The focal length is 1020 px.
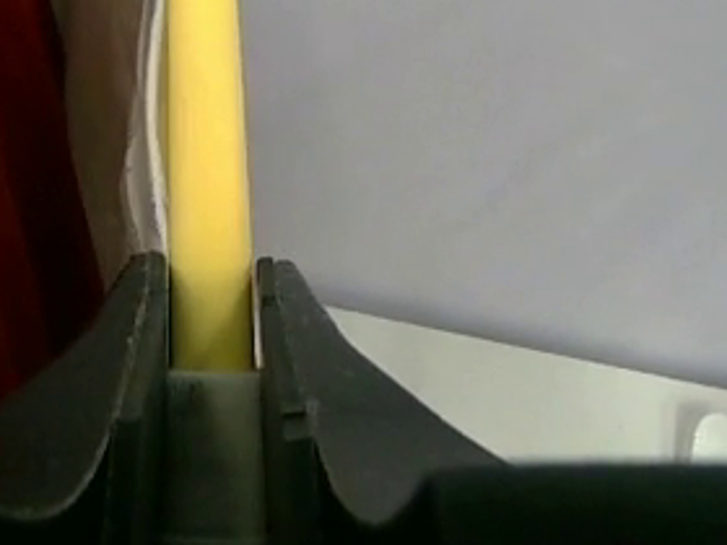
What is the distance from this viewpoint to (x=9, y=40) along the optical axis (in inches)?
9.15

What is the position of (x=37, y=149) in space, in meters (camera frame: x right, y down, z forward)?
(-0.079, -0.030, 0.238)

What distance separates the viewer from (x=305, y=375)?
0.325ft

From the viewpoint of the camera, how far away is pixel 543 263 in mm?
614

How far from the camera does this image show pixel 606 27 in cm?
44.5

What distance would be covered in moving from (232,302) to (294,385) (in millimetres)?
44

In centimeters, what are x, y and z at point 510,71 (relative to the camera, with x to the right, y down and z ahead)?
(6.7, -9.4, 47.6)

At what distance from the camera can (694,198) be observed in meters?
0.543

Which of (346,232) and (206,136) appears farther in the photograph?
(346,232)

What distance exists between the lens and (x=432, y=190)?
56.3cm

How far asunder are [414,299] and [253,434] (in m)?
0.555

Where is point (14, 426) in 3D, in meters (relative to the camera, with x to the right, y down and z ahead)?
(-0.029, 0.013, 0.084)

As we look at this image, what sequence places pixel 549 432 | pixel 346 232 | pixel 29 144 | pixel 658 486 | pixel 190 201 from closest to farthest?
pixel 658 486 → pixel 190 201 → pixel 29 144 → pixel 346 232 → pixel 549 432

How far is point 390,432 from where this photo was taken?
0.086 meters

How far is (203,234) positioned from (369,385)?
2.07 inches

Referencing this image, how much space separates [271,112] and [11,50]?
0.292m

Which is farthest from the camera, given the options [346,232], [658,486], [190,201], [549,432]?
[549,432]

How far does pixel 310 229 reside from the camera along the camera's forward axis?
2.005 ft

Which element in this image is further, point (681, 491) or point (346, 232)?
point (346, 232)

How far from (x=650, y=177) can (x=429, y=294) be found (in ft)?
0.578

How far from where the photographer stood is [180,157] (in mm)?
151

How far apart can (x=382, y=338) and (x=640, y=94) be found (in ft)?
0.836
